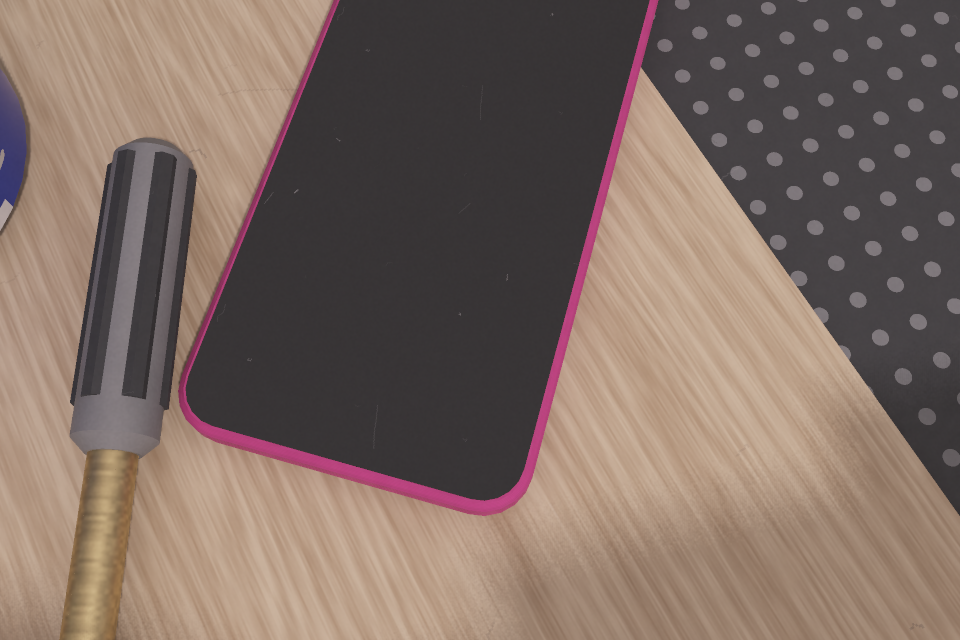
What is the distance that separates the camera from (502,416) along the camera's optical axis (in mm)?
195

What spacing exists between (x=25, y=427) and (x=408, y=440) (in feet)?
0.269

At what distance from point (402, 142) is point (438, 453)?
0.072 meters

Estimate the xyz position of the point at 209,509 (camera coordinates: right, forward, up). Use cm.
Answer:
(-5.5, 19.7, -3.9)

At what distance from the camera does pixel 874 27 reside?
23.9cm

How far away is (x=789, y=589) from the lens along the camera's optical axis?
191mm

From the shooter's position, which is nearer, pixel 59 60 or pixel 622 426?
pixel 622 426

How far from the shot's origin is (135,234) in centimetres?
19.9

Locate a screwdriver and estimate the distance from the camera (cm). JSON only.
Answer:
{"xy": [125, 364], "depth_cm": 18.9}

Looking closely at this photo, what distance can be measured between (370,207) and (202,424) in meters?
0.058

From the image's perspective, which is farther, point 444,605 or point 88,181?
point 88,181

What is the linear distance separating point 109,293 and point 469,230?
0.075 metres

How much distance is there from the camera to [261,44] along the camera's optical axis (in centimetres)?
23.6

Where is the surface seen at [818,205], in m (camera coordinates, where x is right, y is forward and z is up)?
(0.078, 0.222, 0.026)

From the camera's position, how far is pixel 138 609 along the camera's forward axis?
19.0 centimetres

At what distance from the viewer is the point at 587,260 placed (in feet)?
0.683

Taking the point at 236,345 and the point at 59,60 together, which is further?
the point at 59,60

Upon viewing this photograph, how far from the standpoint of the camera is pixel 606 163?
21.5 centimetres
